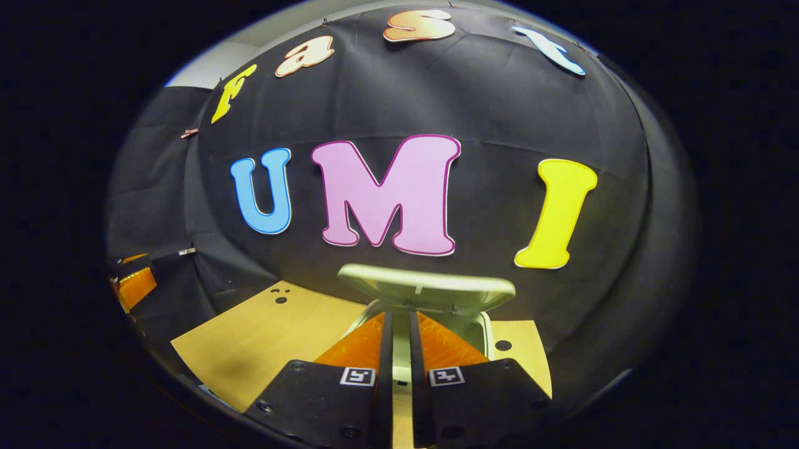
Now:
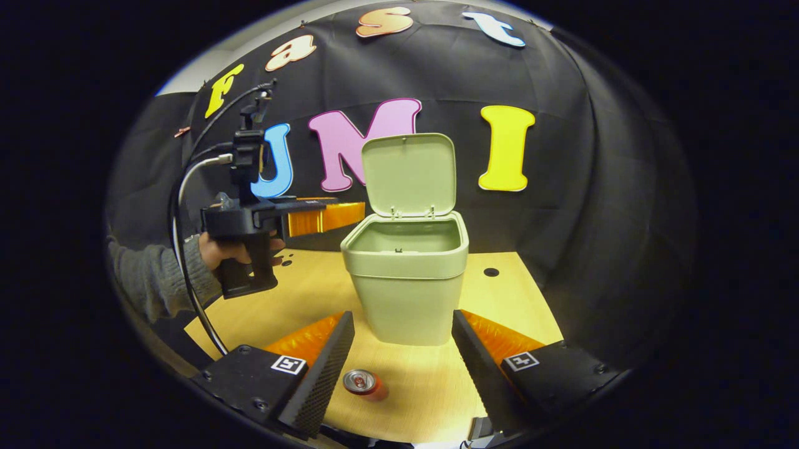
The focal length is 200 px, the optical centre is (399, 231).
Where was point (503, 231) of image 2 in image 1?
[526, 303]
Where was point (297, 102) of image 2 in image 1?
[302, 122]
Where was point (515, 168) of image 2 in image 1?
[561, 242]
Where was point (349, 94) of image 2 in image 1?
[365, 120]
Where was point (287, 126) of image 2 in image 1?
[288, 152]
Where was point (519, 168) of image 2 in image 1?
[565, 242]
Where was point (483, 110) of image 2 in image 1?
[541, 164]
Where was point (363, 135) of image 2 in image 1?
[378, 181]
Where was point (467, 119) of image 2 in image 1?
[517, 174]
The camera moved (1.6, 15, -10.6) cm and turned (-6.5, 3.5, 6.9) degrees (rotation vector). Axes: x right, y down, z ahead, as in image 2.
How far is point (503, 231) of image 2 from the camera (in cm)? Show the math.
In image 1: (526, 303)
Lens distortion: too large to triangulate
Depth ≈ 62.6 cm
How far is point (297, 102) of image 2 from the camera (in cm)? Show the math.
In image 1: (302, 122)
Lens distortion: too large to triangulate
Depth ≈ 45.6 cm
